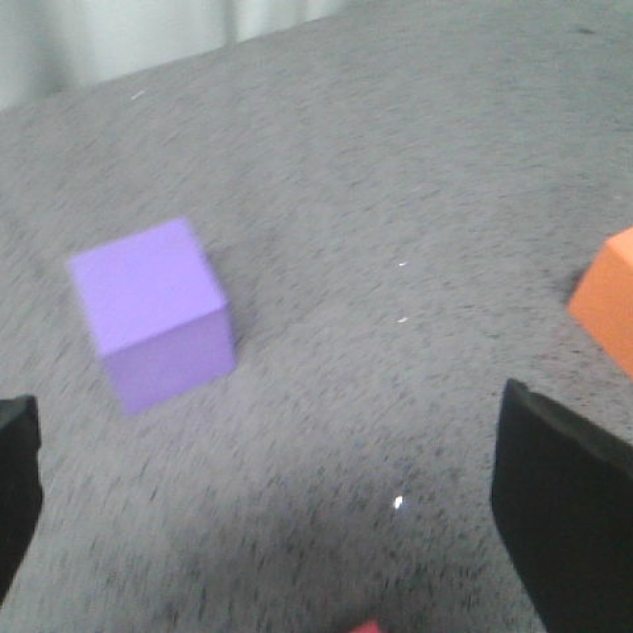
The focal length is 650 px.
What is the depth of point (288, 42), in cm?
52.4
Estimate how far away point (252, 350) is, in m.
0.35
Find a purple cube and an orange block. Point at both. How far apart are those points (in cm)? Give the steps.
Purple cube: at (148, 286), depth ~ 30.8 cm
Orange block: at (628, 302), depth ~ 31.1 cm
Difference across the image ~ 22.9 cm
Depth difference = 31.1 - 30.8 = 0.3 cm
Total distance = sqrt(difference across the image**2 + depth difference**2) = sqrt(22.9**2 + 0.3**2) = 22.9 cm
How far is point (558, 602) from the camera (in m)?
0.09
